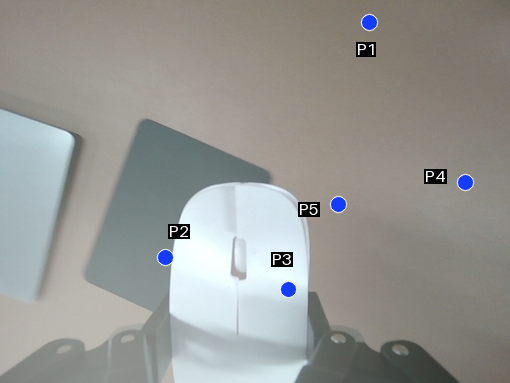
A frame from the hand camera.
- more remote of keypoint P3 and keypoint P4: keypoint P4
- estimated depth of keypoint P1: 13 inches
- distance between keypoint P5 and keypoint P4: 6 inches
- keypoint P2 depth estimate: 15 inches
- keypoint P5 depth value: 14 inches
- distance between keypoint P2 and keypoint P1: 14 inches
